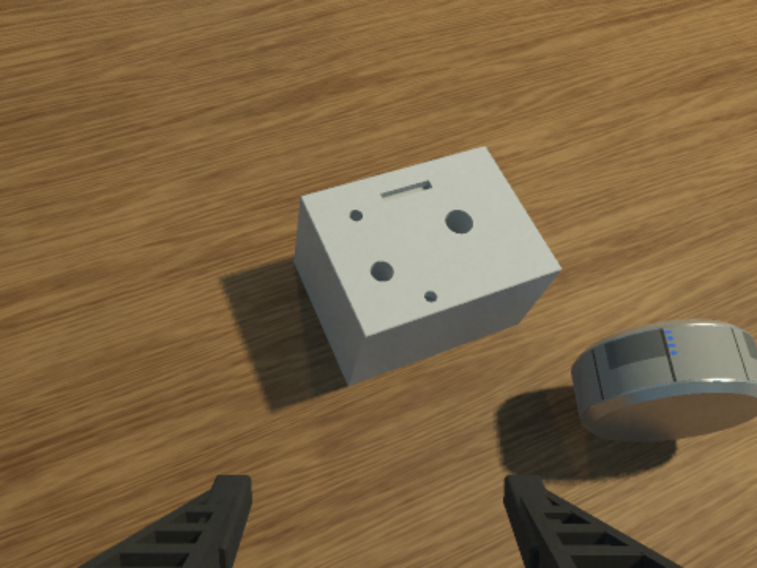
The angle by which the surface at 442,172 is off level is 0°.
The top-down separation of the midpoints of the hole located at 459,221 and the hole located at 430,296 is 0.046 m.
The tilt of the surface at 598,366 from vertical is 18°.
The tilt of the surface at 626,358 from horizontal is 51°.
